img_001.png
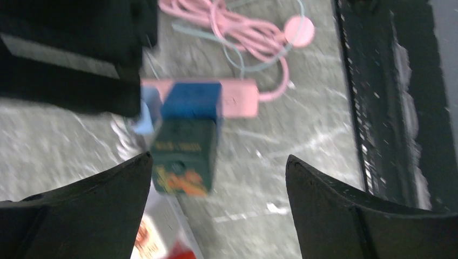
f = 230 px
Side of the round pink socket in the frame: right.
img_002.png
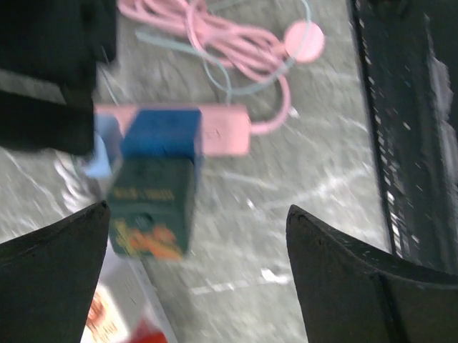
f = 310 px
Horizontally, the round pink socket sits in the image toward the right.
